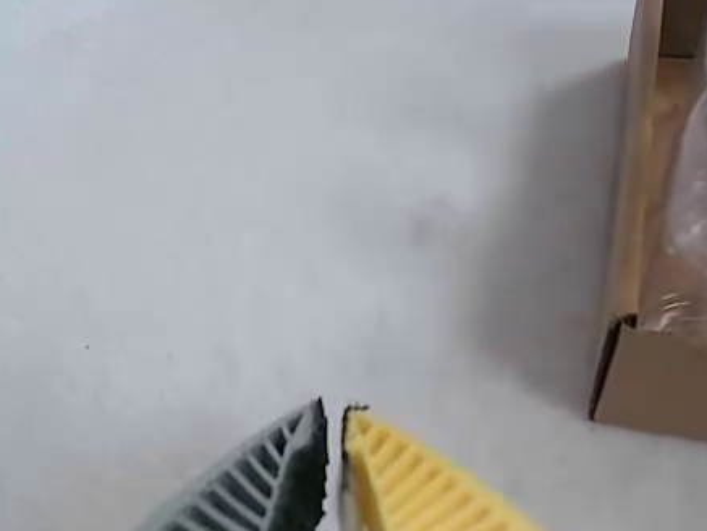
Q: Find which of pixel <607, 528> and pixel <91, 287> lies farther from the camera.
A: pixel <91, 287>
Q: How far back from the lens is pixel <248, 308>, in centimetres?
A: 23.5
Q: Find the distance between pixel <304, 167> and the camera. (in centimetres)
A: 26.8
Q: Between pixel <618, 322> and pixel <607, 528>, what's the distance, in centimetres?
A: 5.7
